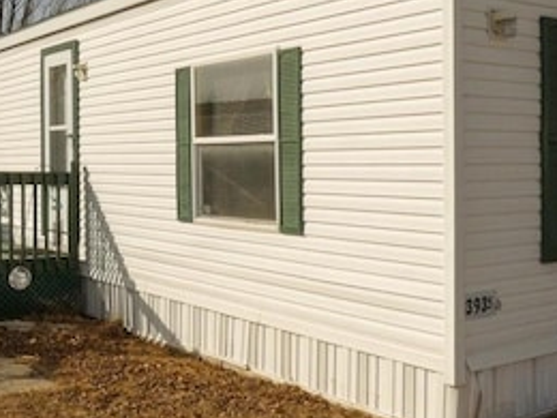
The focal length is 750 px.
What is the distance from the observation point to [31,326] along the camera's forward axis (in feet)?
24.2

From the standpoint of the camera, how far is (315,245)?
17.4 ft

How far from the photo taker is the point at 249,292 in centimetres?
592

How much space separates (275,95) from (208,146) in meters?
0.90

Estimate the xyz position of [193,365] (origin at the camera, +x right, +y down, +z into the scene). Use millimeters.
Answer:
(-710, 1291, 6239)

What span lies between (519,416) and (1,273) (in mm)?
5175

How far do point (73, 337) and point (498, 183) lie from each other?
13.9 ft

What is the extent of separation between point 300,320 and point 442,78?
6.74 ft

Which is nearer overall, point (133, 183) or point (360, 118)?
point (360, 118)

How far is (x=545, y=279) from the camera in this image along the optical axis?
5.02 meters

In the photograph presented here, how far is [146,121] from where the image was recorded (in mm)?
6903

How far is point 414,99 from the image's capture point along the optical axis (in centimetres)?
461

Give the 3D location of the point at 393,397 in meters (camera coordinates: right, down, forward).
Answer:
(0.72, 1.19, 4.89)

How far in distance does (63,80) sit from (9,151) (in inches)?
64.5

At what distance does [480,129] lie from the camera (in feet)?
15.0

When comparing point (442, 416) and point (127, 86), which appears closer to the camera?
point (442, 416)

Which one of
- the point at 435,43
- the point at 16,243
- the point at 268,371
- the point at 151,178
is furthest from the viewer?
the point at 16,243

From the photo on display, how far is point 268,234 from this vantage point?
5694 millimetres

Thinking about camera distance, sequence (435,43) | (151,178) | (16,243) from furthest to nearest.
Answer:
(16,243), (151,178), (435,43)

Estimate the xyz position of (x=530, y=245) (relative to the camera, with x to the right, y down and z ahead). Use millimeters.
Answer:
(1587, 225, 4902)

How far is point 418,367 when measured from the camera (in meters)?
4.70

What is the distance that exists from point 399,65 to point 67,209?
4.67 m
